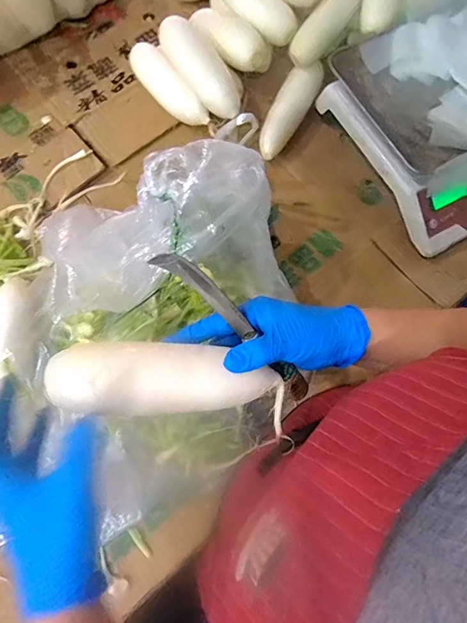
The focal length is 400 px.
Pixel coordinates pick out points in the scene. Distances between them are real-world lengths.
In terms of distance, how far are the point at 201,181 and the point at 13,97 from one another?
0.474 metres

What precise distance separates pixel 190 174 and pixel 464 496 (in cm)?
37.2

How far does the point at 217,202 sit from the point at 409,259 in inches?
12.98

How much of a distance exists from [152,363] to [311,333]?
13.6 cm

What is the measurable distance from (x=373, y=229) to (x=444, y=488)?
470mm

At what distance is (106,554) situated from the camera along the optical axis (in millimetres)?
493

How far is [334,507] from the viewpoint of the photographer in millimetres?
237

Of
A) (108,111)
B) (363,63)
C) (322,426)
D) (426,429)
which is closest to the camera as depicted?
(426,429)

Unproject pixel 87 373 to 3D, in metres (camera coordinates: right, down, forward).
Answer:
(-0.109, 0.047, 0.301)

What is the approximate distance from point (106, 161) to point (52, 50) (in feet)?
0.868

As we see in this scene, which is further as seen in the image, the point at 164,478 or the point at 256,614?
the point at 164,478

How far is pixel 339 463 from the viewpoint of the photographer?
10.13 inches

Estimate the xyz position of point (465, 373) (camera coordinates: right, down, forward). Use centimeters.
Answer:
(15.9, 4.2, 27.6)

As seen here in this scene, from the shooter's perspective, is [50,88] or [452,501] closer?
[452,501]

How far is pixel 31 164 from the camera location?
643mm

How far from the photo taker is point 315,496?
25.0cm

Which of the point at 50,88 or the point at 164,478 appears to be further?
the point at 50,88

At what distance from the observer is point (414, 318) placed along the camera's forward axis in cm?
37.7

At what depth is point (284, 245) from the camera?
614 mm

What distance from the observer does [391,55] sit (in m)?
0.583

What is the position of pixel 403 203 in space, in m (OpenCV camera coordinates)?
(0.248, -0.158, 0.588)

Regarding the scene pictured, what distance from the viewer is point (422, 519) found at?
0.220m

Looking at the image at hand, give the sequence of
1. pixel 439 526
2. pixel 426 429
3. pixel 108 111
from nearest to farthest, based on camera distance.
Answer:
pixel 439 526 → pixel 426 429 → pixel 108 111
